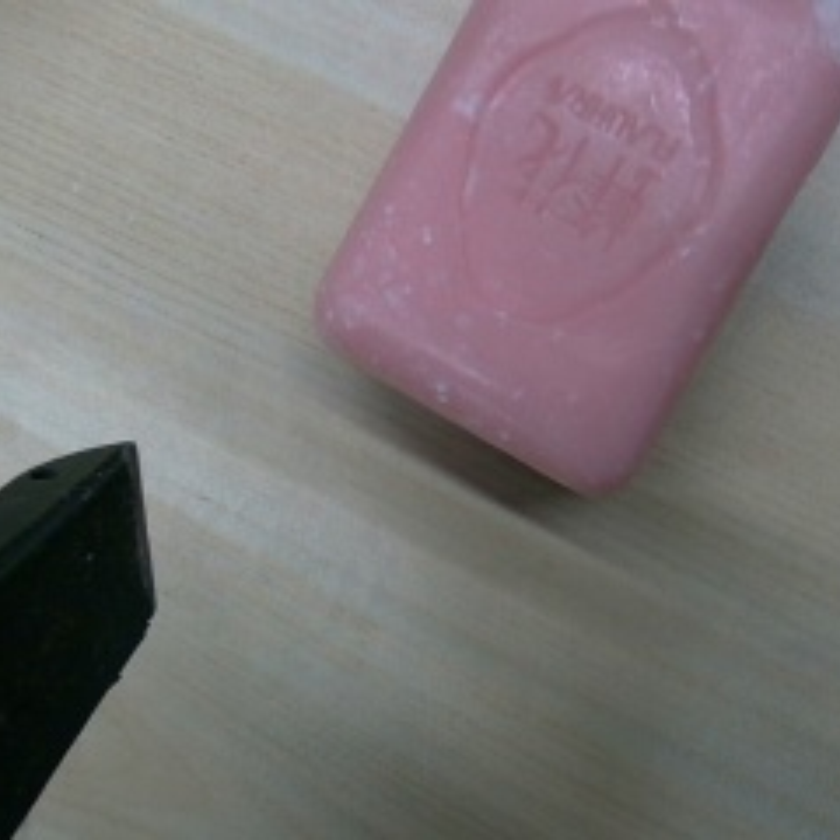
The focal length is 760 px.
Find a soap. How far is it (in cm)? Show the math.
Position in the image: (593, 225)
Edge pixels: (433, 78), (753, 265)
Apparent size = √((753 - 433)² + (265 - 78)²) = 371 px
Physical size ≈ 5.3 cm
Distance = focal length × physical size / apparent size = 760 × 5.3 / 371 = 10.9 cm
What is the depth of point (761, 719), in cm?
13.4
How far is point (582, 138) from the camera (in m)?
0.10
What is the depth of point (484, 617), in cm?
13.9
